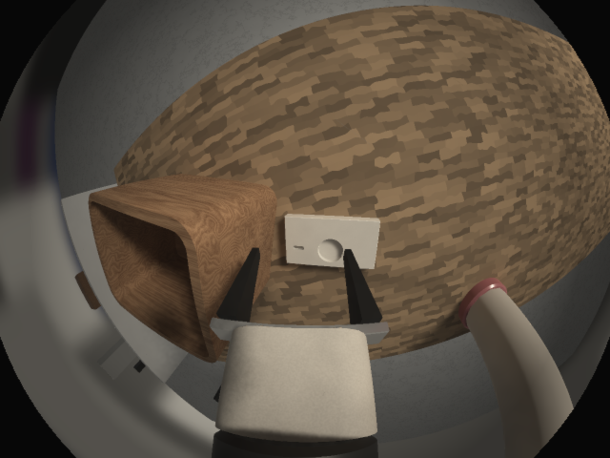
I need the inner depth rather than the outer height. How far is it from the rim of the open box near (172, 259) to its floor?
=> 13 centimeters
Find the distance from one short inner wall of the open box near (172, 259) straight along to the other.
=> 16 centimeters
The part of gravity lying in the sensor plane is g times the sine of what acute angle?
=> 22°
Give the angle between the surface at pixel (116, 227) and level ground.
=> 90°
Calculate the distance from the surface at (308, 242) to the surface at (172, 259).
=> 22 centimeters
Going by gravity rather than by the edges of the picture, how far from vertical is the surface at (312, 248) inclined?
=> 90°
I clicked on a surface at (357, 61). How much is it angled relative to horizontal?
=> 0°
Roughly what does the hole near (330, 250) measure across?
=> 3 centimeters
